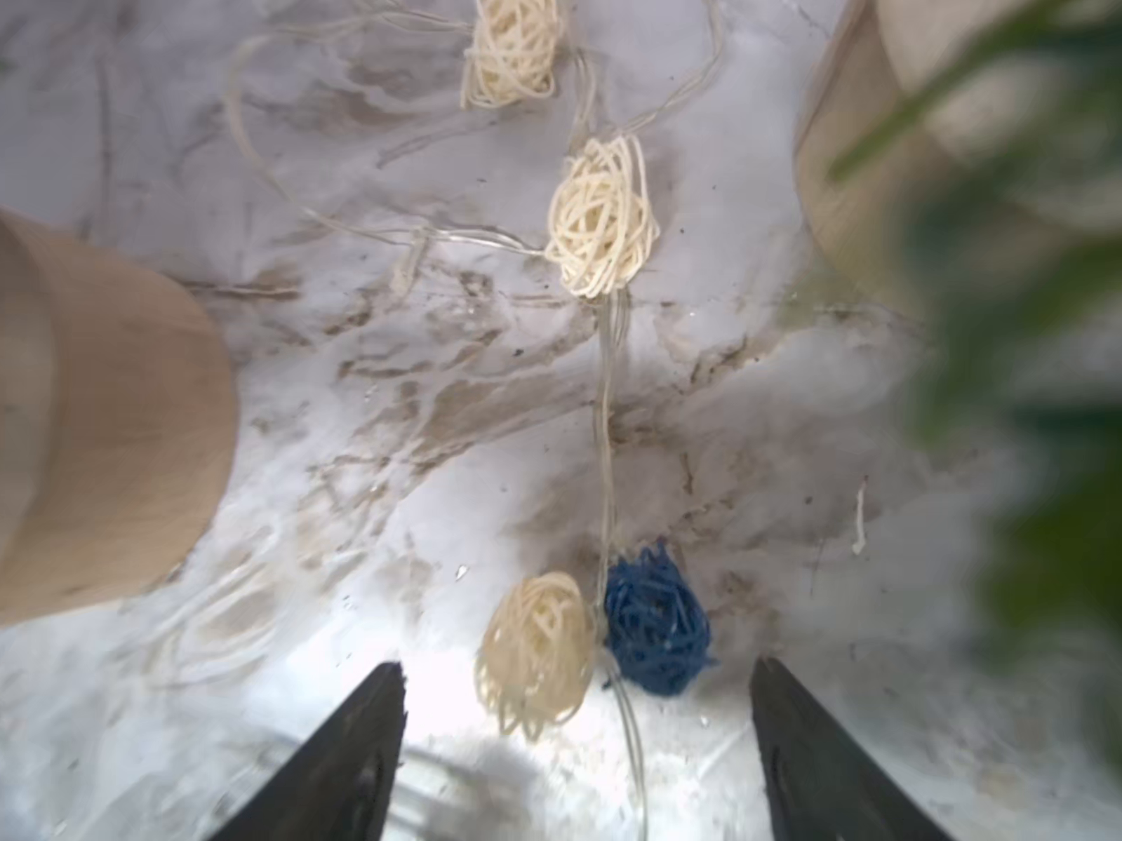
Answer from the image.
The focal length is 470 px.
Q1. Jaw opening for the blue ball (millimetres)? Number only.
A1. 24

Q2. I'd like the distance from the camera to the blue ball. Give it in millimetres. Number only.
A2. 113

